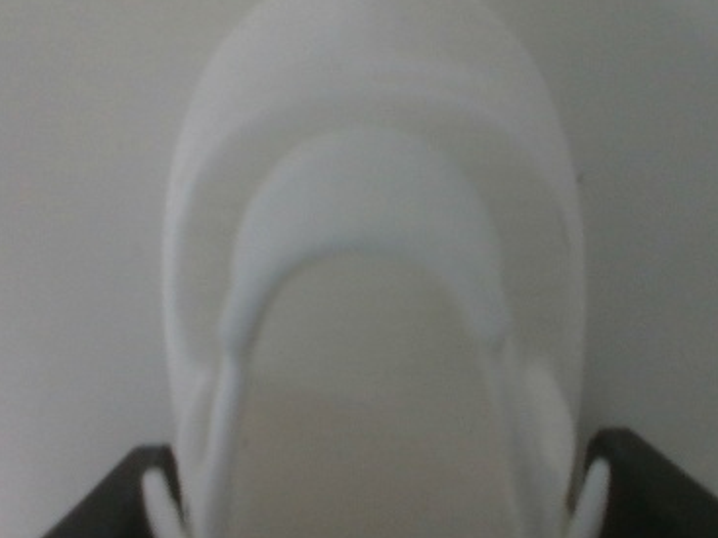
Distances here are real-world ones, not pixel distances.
1. Q: distance between the spot at x=685, y=200 and the spot at x=139, y=331?
7.4 cm
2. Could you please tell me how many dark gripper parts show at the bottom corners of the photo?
Two dark parts
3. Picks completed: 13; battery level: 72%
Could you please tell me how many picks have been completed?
So far, 13 picks have been completed.
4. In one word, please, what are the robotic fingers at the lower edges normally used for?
Grasping
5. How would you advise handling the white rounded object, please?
Hold it gently by its sides
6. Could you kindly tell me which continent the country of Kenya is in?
Kenya is in Africa.
